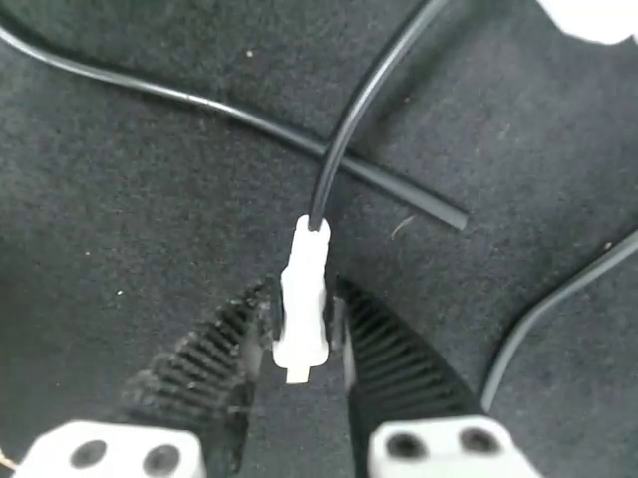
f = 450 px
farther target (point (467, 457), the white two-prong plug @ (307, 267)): the white two-prong plug @ (307, 267)
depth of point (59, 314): 0.141 m
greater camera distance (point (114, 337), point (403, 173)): point (114, 337)
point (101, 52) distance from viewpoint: 0.107 m
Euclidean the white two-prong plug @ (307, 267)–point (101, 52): 0.072 m
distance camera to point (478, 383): 0.149 m
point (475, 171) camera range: 0.117 m
